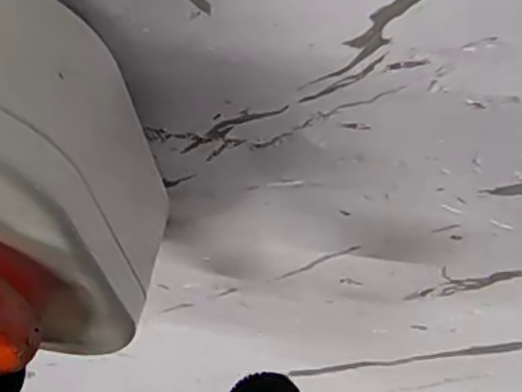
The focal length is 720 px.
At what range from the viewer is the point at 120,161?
0.121m

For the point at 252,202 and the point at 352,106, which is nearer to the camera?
the point at 352,106

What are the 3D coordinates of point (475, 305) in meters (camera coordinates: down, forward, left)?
(0.024, 0.174, -0.044)

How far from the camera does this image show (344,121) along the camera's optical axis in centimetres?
12.8

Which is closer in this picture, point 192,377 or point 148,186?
point 148,186

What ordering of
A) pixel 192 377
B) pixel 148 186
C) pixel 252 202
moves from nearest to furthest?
pixel 148 186, pixel 252 202, pixel 192 377

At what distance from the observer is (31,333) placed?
4.77 inches

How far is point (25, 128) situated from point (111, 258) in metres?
0.029

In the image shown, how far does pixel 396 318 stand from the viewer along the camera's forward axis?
187 mm

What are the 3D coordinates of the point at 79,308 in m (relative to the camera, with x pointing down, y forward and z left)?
(0.020, 0.122, 0.031)

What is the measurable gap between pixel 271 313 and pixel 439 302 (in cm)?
4.4

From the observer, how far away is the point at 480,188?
0.138 m

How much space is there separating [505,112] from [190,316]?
11.6 centimetres

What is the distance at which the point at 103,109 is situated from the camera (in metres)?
0.114

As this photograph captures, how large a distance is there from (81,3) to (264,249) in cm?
7.7

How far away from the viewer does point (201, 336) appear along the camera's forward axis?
0.224 m

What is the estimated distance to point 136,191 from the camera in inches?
4.98

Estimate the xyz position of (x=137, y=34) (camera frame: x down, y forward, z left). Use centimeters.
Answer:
(-2.6, 11.7, 2.0)

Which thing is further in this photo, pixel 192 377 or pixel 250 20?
pixel 192 377

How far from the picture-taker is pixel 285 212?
0.509 ft

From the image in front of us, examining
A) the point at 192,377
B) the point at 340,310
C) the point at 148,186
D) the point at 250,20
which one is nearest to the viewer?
the point at 250,20

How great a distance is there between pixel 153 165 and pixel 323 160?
0.100 ft
